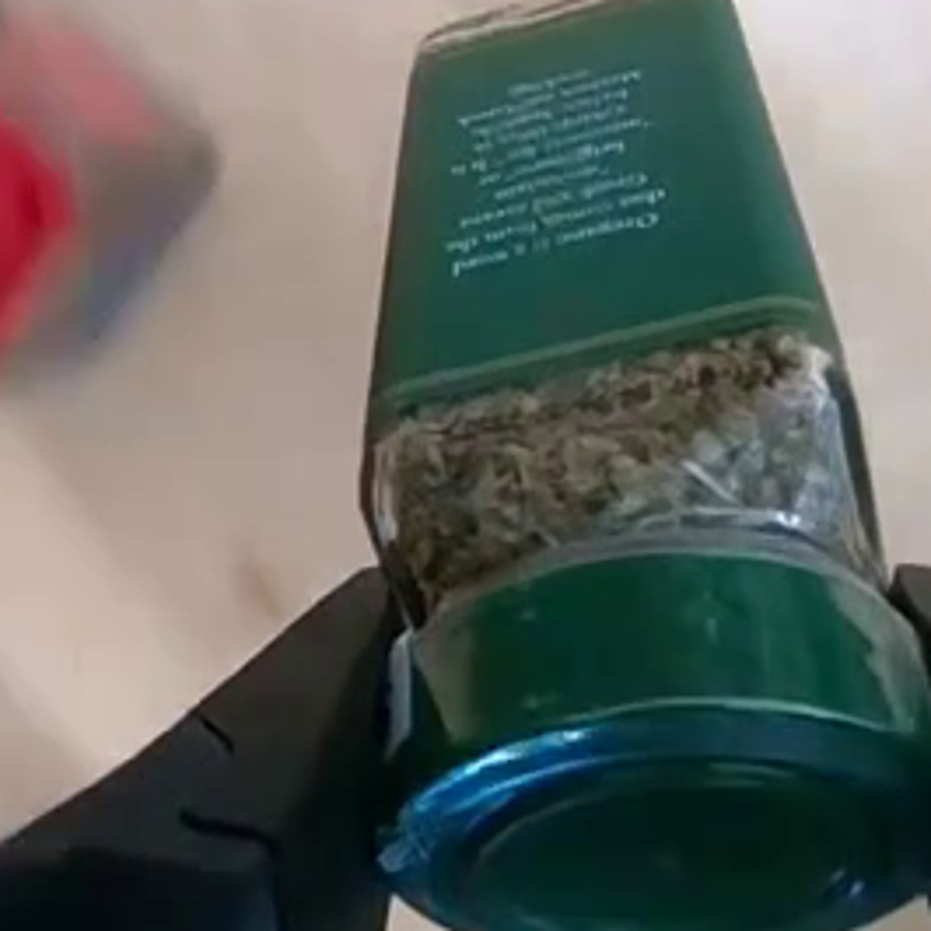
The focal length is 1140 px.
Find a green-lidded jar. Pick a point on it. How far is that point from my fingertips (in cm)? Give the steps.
Where the fingertips would meet: at (649, 611), depth ~ 10.9 cm
Green-lidded jar: at (670, 778), depth ~ 7.0 cm
Forward = object depth - fingertip depth = 7.0 - 10.9 = -3.9 cm
Right of the fingertips ~ -0.2 cm
Down from the fingertips ~ 0.4 cm
Distance = sqrt(forward**2 + right**2 + down**2) = sqrt((-3.9)**2 + (-0.2)**2 + 0.4**2) = 3.9 cm
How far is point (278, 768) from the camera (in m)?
0.066
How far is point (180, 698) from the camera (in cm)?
29.2
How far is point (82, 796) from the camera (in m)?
0.063
